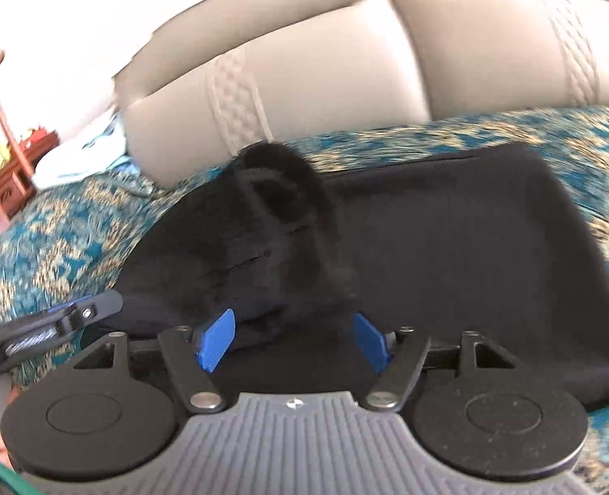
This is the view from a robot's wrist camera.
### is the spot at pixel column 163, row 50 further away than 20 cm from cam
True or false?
True

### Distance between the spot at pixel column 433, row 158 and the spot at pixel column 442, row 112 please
28.8 cm

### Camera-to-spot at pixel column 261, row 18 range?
44.9 cm

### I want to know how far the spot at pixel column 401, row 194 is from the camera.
23.4 cm

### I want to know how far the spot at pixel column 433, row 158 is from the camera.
23.4 cm

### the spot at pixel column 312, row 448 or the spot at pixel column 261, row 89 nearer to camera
The spot at pixel column 312, row 448

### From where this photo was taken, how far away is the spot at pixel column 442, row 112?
44.2 cm

